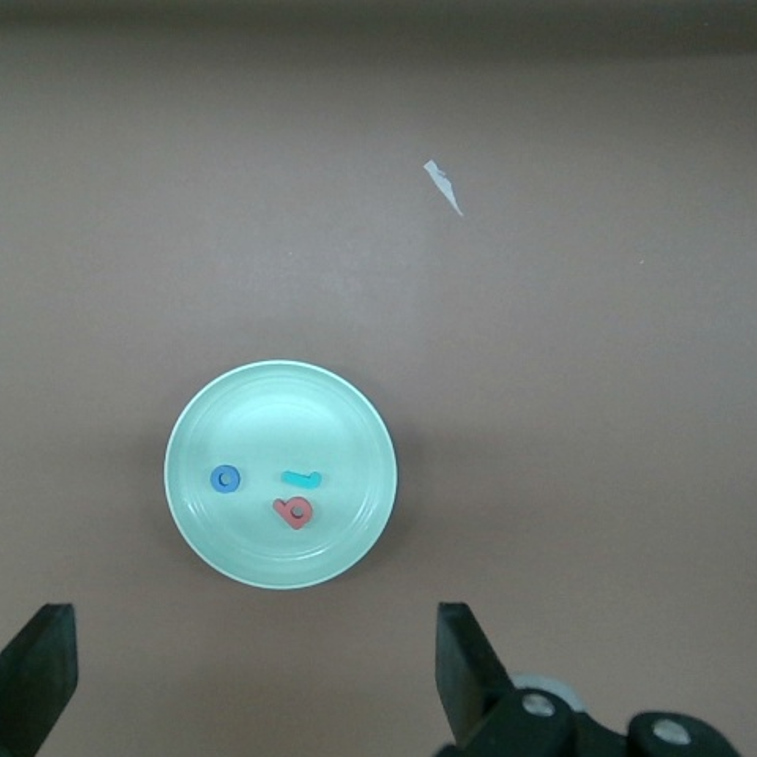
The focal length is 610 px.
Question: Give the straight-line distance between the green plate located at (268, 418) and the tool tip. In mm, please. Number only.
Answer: 375

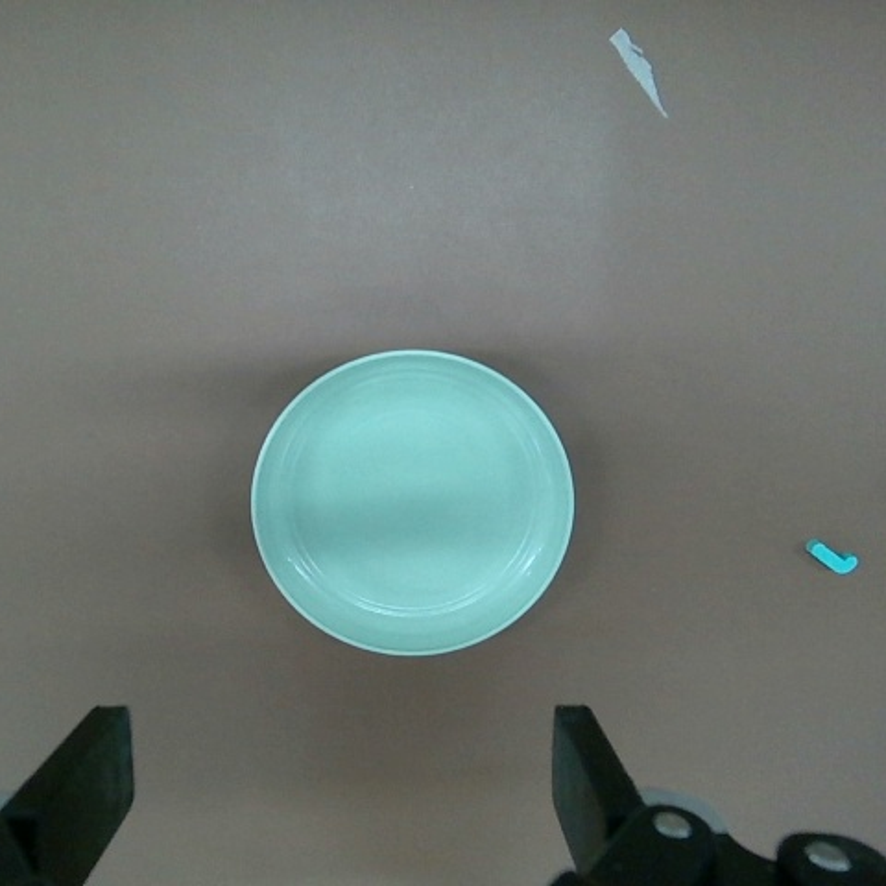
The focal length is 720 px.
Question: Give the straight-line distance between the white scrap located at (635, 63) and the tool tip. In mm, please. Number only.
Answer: 395

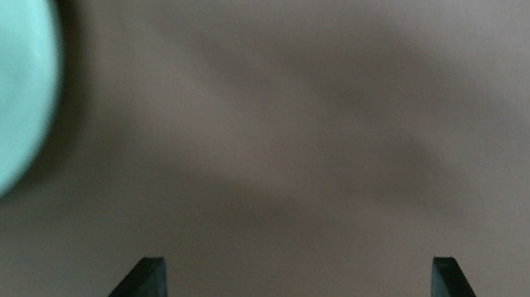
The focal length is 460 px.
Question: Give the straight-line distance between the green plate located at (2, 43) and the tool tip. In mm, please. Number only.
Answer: 182

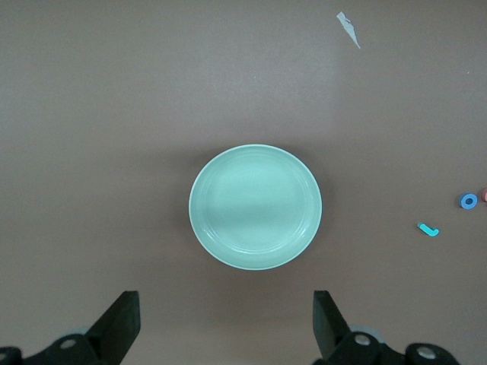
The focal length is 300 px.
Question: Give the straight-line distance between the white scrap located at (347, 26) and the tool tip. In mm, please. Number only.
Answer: 395

